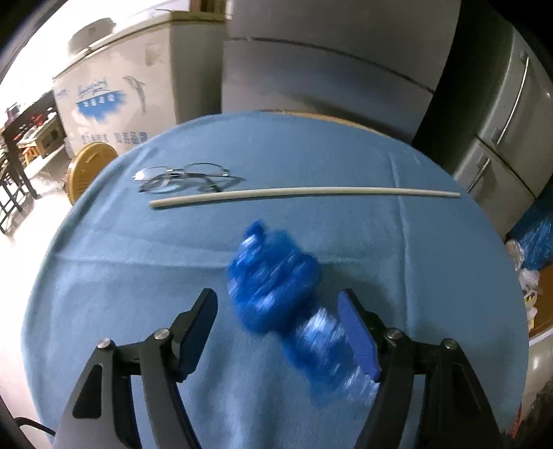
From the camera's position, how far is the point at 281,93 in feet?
1.575

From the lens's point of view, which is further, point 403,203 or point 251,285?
point 403,203

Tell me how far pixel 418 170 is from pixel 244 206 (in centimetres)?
36.7

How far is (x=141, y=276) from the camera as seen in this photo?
17.0 cm

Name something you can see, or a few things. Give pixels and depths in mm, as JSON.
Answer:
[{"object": "long white rod", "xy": [304, 193], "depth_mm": 256}]

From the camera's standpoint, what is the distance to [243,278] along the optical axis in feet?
0.426

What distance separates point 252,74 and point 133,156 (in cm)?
39.2

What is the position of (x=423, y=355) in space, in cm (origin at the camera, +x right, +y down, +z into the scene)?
(6.0, 4.9, 6.1)

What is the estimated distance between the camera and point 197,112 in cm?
74.4

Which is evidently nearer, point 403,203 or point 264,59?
point 403,203

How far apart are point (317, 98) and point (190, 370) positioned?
23.62 inches

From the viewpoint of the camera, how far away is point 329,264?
200 mm

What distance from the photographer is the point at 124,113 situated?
25.73 inches

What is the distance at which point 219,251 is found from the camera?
19.6 cm

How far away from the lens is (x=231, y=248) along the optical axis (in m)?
0.200

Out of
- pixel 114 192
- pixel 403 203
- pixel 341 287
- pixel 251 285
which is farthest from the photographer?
pixel 403 203

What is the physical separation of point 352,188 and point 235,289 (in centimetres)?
21.4
